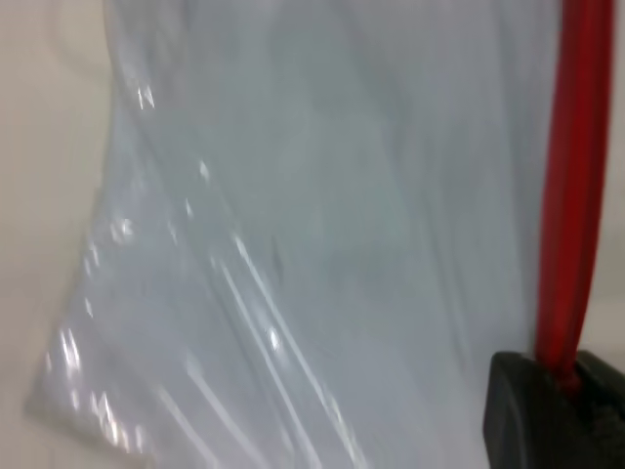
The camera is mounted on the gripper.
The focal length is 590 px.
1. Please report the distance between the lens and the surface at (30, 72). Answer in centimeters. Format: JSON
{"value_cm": 29.4}
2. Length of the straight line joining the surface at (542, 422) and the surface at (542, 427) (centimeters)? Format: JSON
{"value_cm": 0.2}
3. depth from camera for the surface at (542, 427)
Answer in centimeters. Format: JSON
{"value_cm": 9.6}
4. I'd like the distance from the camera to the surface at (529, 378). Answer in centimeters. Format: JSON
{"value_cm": 11.3}
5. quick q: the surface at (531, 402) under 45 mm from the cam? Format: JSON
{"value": false}
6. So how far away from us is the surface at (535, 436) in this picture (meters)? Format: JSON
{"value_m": 0.096}
